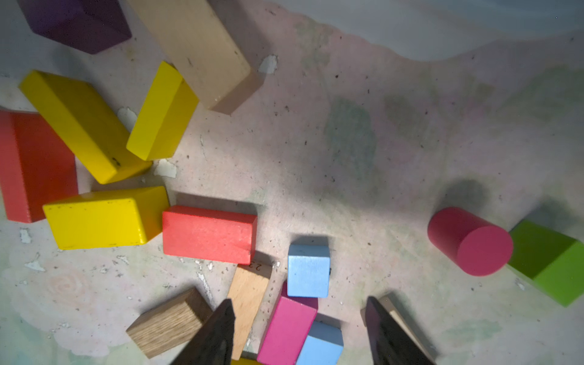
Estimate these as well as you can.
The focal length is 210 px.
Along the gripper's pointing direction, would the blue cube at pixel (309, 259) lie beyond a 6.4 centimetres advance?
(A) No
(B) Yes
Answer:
(A)
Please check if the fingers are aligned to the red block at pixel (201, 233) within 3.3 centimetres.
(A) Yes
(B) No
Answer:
(B)
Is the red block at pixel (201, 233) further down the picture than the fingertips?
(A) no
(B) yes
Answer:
(A)
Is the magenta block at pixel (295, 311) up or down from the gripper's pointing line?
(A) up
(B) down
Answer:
(B)
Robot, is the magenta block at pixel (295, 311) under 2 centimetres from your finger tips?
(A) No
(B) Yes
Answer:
(A)
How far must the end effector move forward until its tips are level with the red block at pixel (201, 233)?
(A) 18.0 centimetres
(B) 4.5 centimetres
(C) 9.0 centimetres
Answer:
(B)
